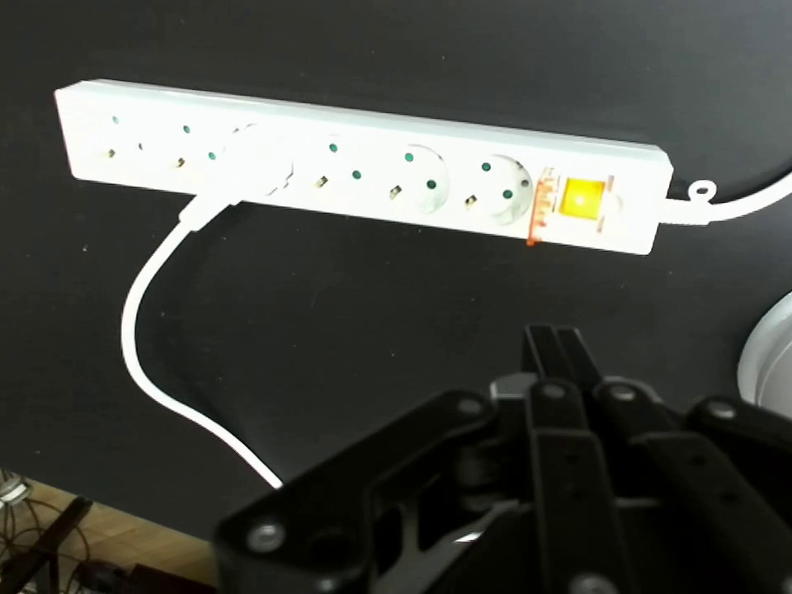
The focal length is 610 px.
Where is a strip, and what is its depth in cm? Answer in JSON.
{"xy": [372, 157], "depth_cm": 31.6}
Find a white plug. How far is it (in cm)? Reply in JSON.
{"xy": [253, 160], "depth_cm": 31.6}
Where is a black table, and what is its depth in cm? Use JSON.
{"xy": [410, 329], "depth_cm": 40.5}
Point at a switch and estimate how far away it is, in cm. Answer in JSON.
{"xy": [582, 199], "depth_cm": 30.4}
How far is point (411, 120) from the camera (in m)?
0.335
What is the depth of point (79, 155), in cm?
34.1
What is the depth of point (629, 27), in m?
0.303
